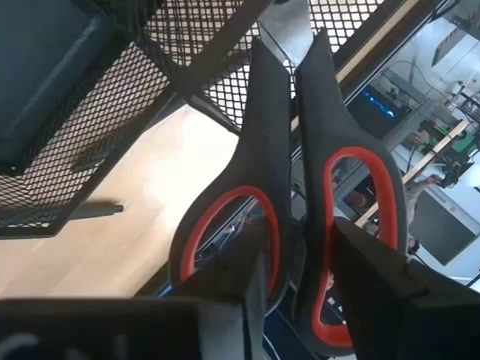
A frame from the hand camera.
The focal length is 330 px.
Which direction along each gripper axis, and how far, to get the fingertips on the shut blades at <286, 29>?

2 mm to the left, 64 mm up, 25 mm forward

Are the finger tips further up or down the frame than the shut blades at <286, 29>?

down

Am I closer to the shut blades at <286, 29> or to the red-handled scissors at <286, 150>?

the red-handled scissors

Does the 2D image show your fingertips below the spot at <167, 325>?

no

